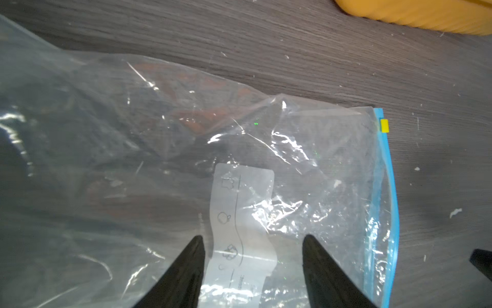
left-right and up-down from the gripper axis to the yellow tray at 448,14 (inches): 8.5 to the right, 4.9 up
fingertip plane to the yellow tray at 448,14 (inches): 6.5
